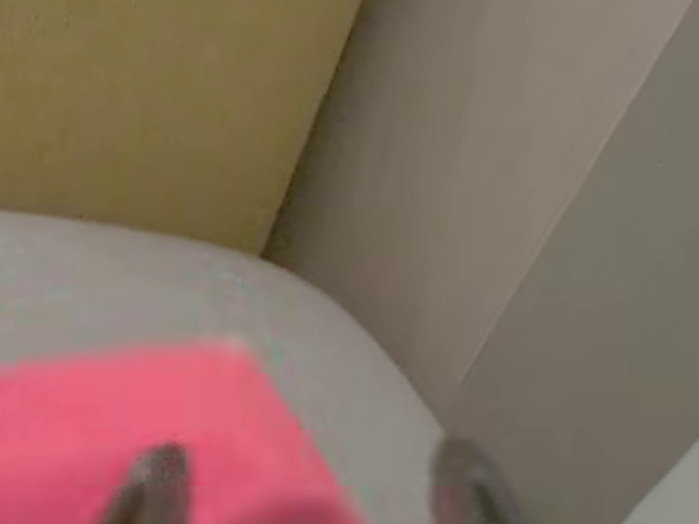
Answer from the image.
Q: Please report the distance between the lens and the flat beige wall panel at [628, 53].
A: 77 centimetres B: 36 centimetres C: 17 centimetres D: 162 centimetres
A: B
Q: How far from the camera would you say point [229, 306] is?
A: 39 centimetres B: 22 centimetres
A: A
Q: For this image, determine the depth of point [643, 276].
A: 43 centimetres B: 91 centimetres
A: A
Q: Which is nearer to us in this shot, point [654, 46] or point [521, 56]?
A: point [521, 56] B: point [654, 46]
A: B
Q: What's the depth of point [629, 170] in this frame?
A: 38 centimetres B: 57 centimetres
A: A
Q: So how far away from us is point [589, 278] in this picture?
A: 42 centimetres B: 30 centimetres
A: A
